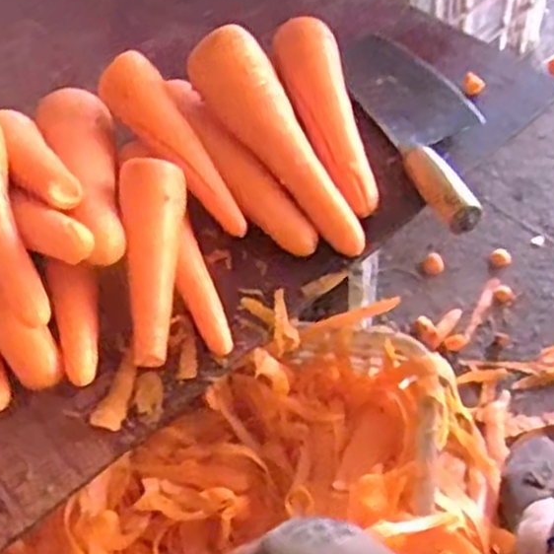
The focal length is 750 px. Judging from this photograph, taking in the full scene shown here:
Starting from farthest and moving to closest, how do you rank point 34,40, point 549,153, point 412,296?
point 549,153 > point 412,296 > point 34,40

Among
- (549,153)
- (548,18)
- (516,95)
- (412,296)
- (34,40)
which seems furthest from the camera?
(548,18)

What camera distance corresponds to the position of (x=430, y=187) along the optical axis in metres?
0.599

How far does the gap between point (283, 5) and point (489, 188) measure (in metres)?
0.432

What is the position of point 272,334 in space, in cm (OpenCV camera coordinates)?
(-0.3, 4.4, 56.4)

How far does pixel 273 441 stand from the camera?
1.988 ft

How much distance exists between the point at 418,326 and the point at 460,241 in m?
0.162

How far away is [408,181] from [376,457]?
23.3 centimetres

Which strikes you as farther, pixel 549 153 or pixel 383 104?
pixel 549 153

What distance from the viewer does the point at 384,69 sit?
707mm

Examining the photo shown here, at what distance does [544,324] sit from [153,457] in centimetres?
56.6

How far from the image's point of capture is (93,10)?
32.61 inches

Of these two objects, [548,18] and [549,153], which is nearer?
[549,153]

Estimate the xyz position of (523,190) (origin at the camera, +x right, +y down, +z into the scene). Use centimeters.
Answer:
(34.8, -12.2, 105.0)

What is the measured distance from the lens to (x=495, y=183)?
1060 millimetres

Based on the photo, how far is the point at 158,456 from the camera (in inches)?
23.70

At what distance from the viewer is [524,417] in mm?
871

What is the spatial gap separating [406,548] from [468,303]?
507mm

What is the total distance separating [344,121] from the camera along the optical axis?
633mm

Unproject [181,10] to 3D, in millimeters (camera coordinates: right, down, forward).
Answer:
(-102, -287, 823)

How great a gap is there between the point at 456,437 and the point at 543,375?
0.142m

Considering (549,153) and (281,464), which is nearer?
(281,464)

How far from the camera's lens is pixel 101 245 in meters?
0.532
